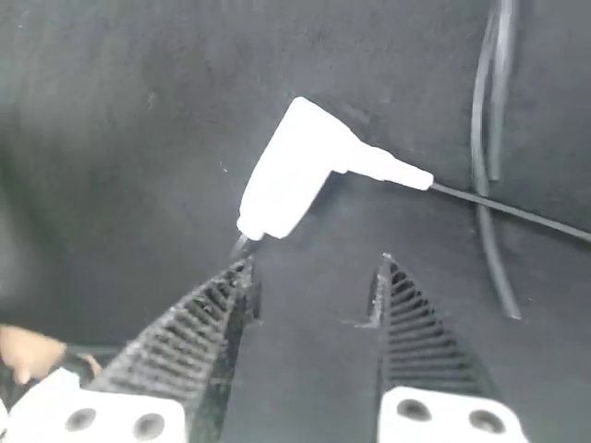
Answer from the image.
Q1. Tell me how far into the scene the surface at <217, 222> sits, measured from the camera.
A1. 7.3 inches.

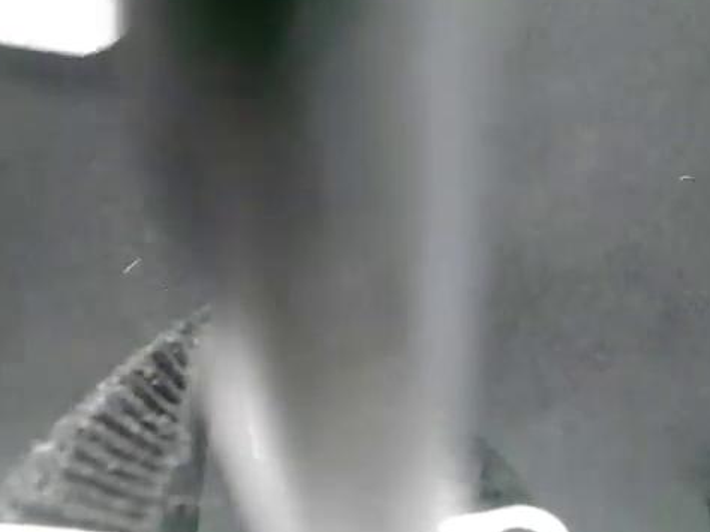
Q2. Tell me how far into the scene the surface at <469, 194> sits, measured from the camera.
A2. 6.9 inches.

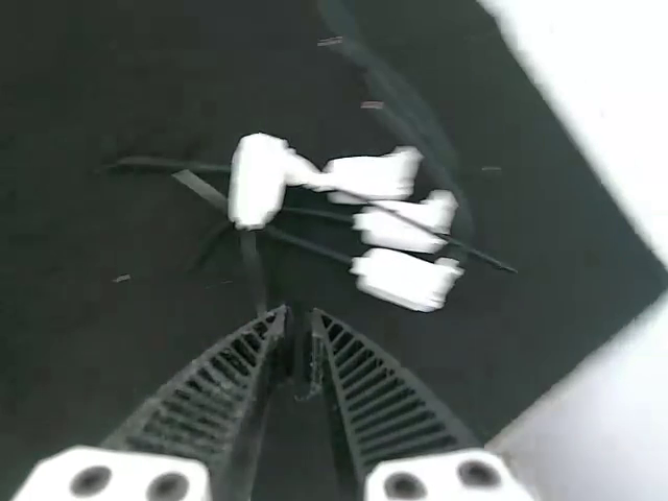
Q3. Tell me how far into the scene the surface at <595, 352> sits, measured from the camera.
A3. 14.9 inches.

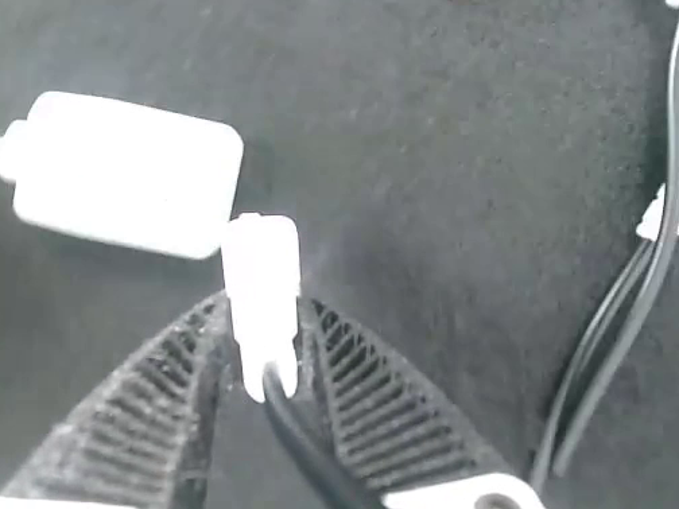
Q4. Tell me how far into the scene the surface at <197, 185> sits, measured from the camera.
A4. 5.7 inches.

